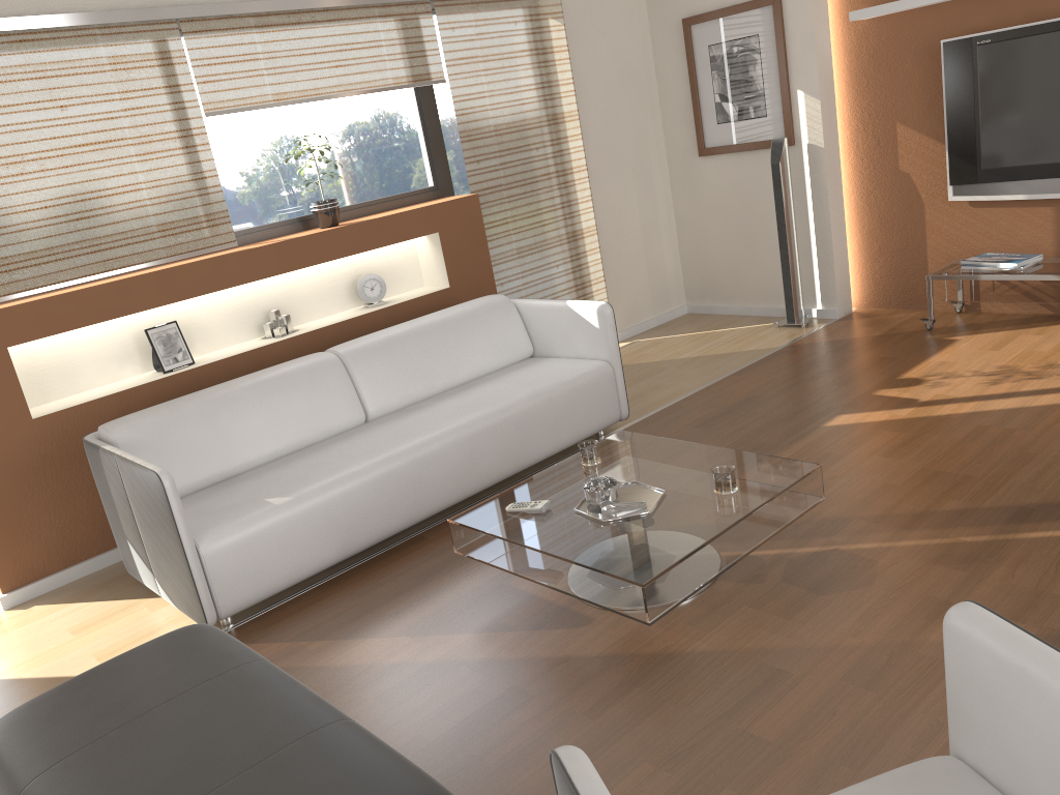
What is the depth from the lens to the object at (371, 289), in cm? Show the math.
Opposite edges: (371, 273), (371, 305)
Real span across the line of sight ≈ 17.8 cm
Apparent span = 305 - 273 = 32 px
Focal length ≈ 920 px
Distance from the camera = focal length * real span / apparent span = 920 * 17.8 / 32 = 511.8 cm
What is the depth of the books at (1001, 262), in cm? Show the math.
Opposite edges: (960, 260), (1041, 262)
Real span across the line of sight ≈ 44.1 cm
Apparent span = sqrt((1041 - 960)^2 + (262 - 260)^2) = 81 px
Distance from the camera = focal length * real span / apparent span = 920 * 44.1 / 81 = 500.9 cm
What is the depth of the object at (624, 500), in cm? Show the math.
Opposite edges: (573, 510), (664, 492)
Real span across the line of sight ≈ 30.6 cm
Apparent span = sqrt((664 - 573)^2 + (510 - 492)^2) = 93 px
Distance from the camera = focal length * real span / apparent span = 920 * 30.6 / 93 = 302.7 cm
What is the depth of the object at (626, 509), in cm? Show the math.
Opposite edges: (599, 512), (646, 505)
Real span across the line of sight ≈ 15.4 cm
Apparent span = sqrt((646 - 599)^2 + (512 - 505)^2) = 48 px
Distance from the camera = focal length * real span / apparent span = 920 * 15.4 / 48 = 295.2 cm
